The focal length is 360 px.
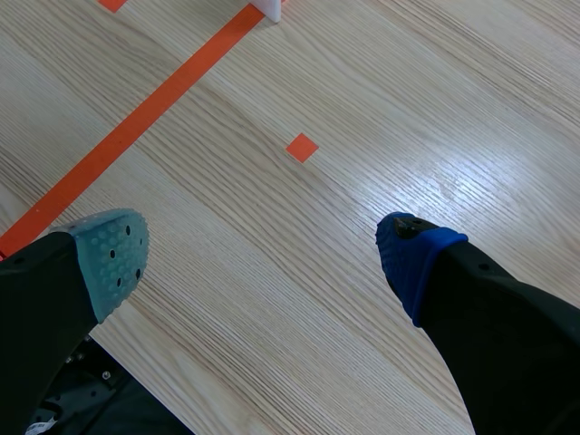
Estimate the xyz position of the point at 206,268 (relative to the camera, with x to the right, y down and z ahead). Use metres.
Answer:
(-0.067, 0.040, 0.267)

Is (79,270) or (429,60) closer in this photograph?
(79,270)

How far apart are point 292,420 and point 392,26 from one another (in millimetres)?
341

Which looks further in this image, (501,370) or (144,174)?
(144,174)

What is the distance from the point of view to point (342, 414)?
24.7 cm

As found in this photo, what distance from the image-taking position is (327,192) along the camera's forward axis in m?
0.285

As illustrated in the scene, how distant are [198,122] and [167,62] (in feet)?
0.216

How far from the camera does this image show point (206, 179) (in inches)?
11.15

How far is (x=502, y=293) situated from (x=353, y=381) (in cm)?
20.7

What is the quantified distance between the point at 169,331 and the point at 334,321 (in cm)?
12.0

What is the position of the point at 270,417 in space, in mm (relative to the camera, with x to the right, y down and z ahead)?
(-17, 140, 244)

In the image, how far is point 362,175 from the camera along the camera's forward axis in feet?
0.952

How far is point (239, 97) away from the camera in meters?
0.302

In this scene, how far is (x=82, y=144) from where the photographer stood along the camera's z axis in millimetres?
285

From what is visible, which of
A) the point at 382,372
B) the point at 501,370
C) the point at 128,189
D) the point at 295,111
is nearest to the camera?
the point at 501,370

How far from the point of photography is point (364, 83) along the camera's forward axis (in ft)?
1.019

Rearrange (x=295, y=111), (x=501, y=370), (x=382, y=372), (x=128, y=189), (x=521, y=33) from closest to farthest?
1. (x=501, y=370)
2. (x=382, y=372)
3. (x=128, y=189)
4. (x=295, y=111)
5. (x=521, y=33)

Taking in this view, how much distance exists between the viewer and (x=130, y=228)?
0.365 ft

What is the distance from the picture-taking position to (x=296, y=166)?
11.39 inches

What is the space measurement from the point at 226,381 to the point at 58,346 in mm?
185

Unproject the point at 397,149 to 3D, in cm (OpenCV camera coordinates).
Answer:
(8.6, -5.6, 29.7)

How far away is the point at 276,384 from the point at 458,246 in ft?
0.659

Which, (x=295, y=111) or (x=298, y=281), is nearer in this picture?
(x=298, y=281)
